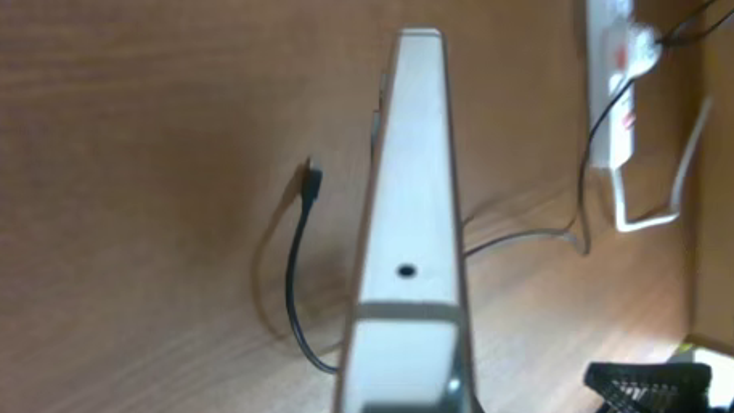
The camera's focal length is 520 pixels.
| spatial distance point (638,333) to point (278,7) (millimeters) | 692 |
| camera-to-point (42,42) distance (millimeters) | 241 |
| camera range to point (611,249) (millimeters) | 641 |
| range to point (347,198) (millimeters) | 356 |
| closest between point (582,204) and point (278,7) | point (278,7) |
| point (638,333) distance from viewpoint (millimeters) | 734 |
